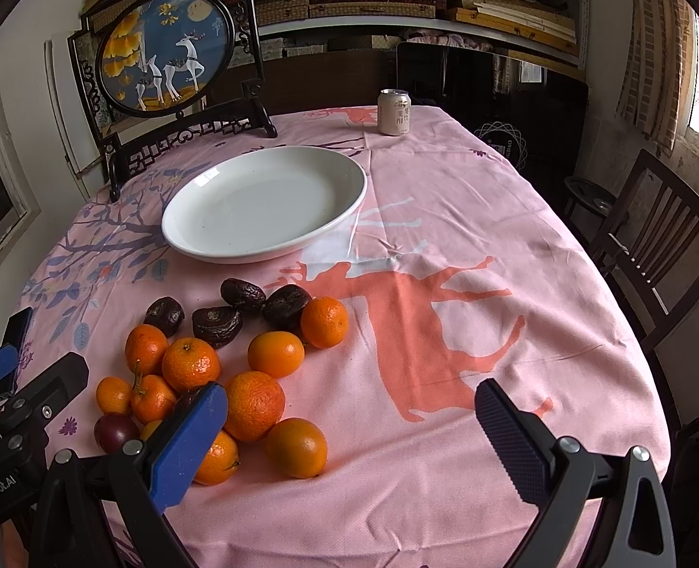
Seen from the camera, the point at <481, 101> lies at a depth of 2.09 meters.
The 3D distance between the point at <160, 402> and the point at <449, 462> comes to 0.20 meters.
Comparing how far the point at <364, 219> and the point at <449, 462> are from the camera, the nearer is the point at <449, 462>.
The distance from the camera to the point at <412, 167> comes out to 0.42 meters.
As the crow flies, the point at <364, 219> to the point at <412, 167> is 0.15 meters.
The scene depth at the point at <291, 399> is 0.20 meters.
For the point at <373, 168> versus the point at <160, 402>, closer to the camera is the point at <160, 402>.
